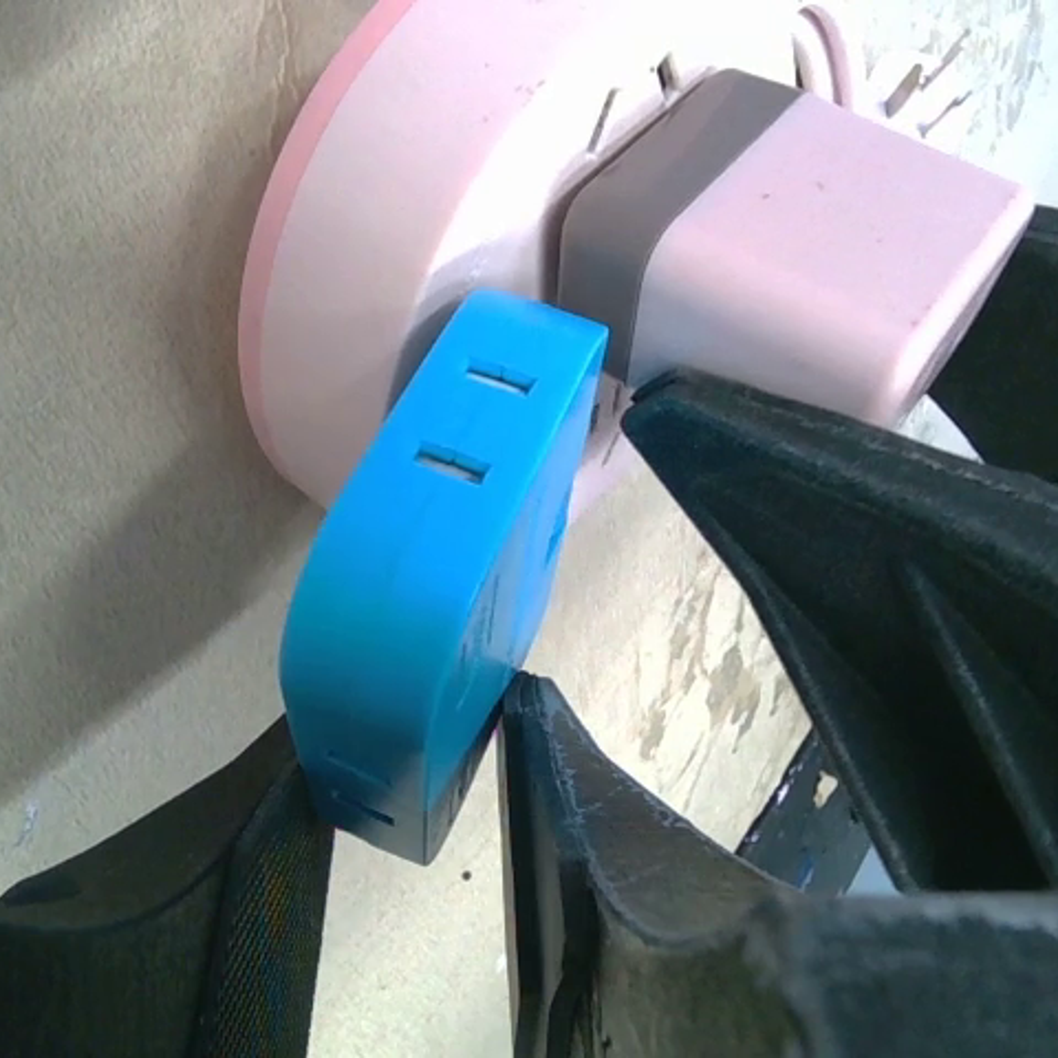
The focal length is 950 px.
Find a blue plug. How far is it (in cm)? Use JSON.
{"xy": [424, 583], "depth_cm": 8.6}
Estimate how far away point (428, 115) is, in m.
0.110
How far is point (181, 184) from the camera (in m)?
0.138
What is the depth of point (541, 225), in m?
0.116
